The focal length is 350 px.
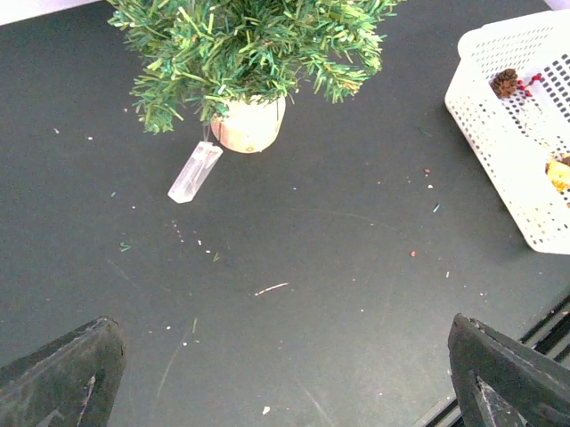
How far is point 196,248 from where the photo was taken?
41.7cm

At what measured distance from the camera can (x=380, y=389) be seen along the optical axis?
40.4 cm

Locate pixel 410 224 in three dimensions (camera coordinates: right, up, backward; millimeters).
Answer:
(170, -12, -479)

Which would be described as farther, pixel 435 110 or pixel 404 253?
pixel 435 110

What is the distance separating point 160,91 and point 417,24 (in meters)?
0.52

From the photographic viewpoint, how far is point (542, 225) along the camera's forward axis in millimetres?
453

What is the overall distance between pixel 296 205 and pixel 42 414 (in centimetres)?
40.1

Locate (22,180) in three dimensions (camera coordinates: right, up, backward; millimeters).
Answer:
(-309, 42, -405)

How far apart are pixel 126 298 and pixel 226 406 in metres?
0.16

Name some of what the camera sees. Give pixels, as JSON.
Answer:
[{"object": "clear crystal ornament", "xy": [195, 173]}]

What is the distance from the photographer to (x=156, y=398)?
0.36 metres

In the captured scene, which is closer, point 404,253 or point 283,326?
point 283,326

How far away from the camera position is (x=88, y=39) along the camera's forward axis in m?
0.48

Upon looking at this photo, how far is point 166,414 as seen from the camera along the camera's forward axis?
0.36m

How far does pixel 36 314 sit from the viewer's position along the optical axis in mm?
365

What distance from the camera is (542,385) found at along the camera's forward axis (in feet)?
0.20

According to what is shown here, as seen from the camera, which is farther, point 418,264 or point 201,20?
point 418,264

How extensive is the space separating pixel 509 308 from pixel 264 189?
1.205ft
